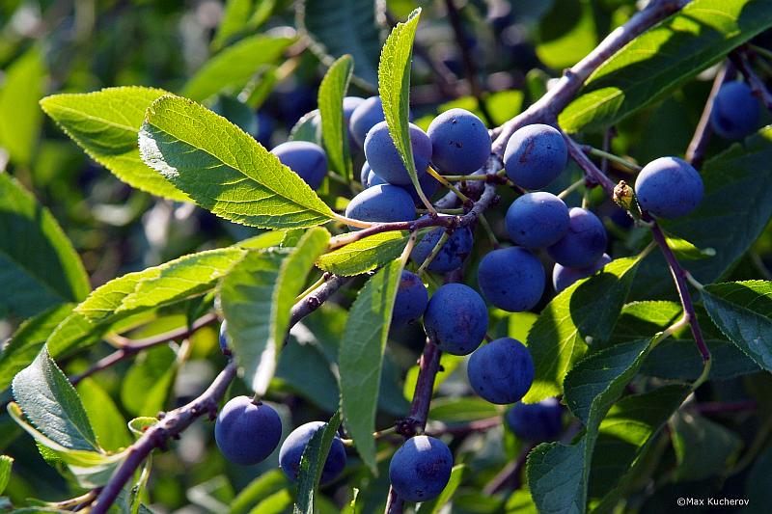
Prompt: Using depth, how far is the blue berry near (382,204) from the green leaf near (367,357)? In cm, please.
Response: 3.6 centimeters

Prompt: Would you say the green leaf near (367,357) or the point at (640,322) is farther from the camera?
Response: the point at (640,322)

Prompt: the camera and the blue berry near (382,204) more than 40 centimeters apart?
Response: no

